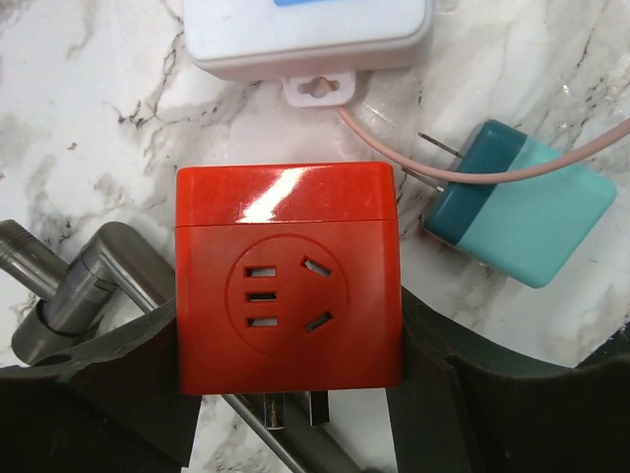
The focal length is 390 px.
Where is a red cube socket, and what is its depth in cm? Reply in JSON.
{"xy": [287, 265], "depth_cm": 9.8}
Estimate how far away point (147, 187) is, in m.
0.183
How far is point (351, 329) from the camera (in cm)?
9.8
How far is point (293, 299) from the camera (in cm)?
9.8
